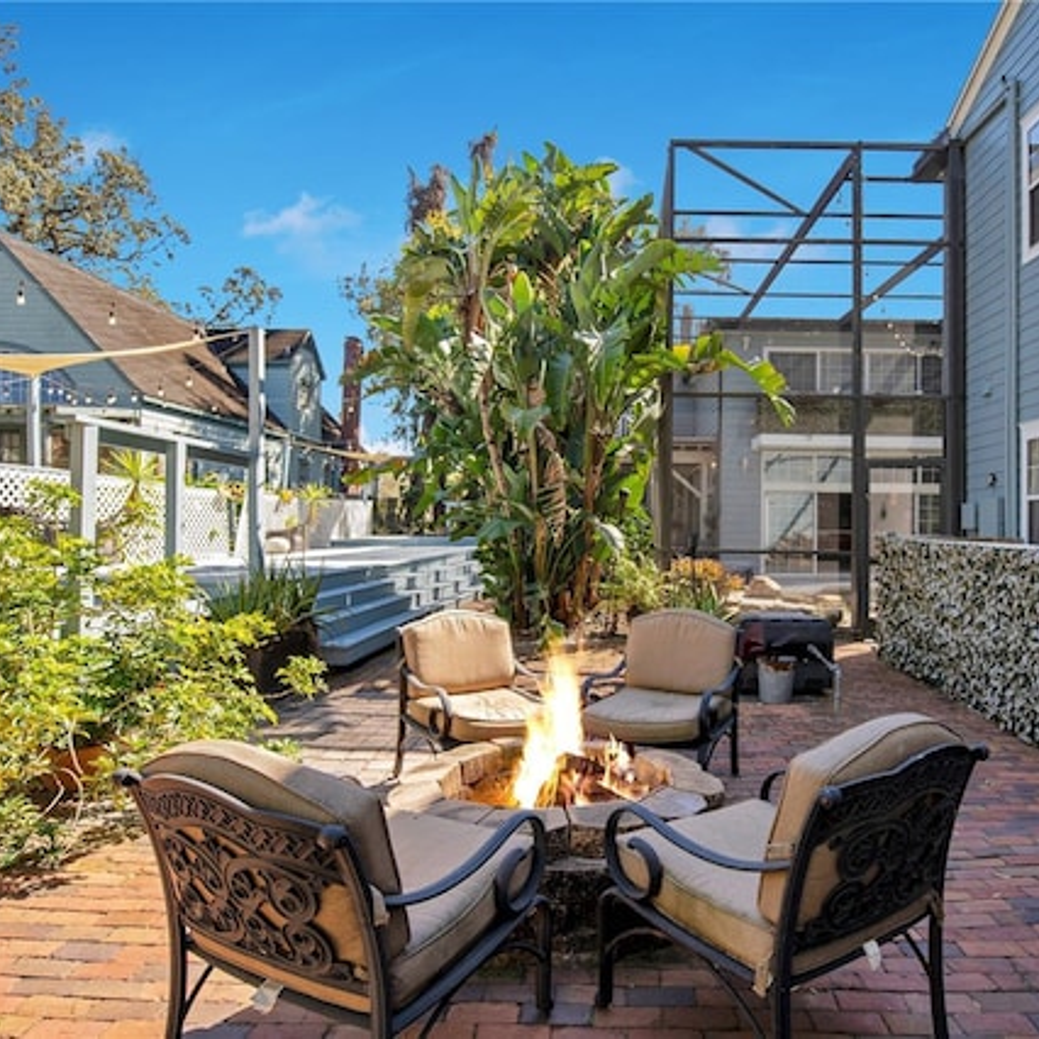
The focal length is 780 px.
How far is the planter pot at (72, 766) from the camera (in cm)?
409.4
